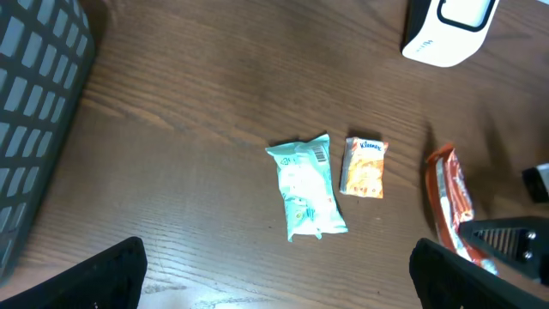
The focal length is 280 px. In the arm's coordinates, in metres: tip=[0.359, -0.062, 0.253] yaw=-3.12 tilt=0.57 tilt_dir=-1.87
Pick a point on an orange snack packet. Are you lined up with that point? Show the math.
Orange snack packet: pixel (447, 190)
Spot straight below the gripper: (234, 198)
Gap right in the image ~ 0.256 m
Gap up in the image ~ 0.012 m
Image right, in the arm's axes = (cos(yaw), sin(yaw)) = (cos(-3.12), sin(-3.12)) = (-1.000, -0.022)
Image up, in the arm's axes = (-sin(yaw), cos(yaw)) = (0.022, -1.000)
Move = gap right * image right + gap up * image up = 0.256 * (-1.000, -0.022) + 0.012 * (0.022, -1.000) = (-0.256, -0.018) m
New position = tip + move = (0.359, -0.062) + (-0.256, -0.018) = (0.103, -0.080) m
Distance to move = sqrt((-0.256)**2 + (-0.018)**2) = 0.257 m
Lined up (within 0.02 m)? 0.257 >= 0.02, so no
